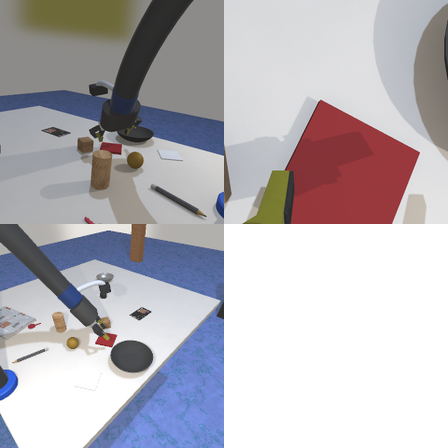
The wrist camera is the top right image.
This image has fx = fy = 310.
The photo places the tile located at (348, 171) at a depth of 154 mm.
Along the camera's viewing axis, the surface at (413, 103) is 176 mm out.
The range from the camera to the surface at (427, 209) is 169 mm.
Along the depth axis, the surface at (382, 16) lies beyond the surface at (342, 181) by 27 mm.
The distance separating the tile located at (348, 171) and the surface at (427, 209) is roughly 51 mm.
distance from the surface at (421, 135) to the surface at (413, 103) is roughly 19 mm
The photo places the surface at (353, 180) at a depth of 155 mm.
Taking depth into account, the surface at (309, 6) and the surface at (382, 16) are 44 mm apart.
